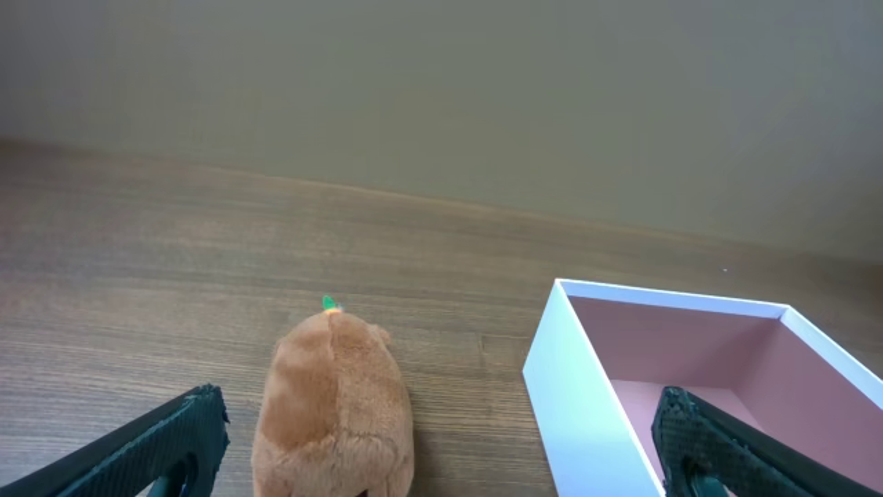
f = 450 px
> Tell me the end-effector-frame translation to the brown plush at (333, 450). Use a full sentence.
The fingertips will meet the brown plush after a gripper-frame move of 5.0 centimeters left, 10.1 centimeters down and 7.3 centimeters forward.
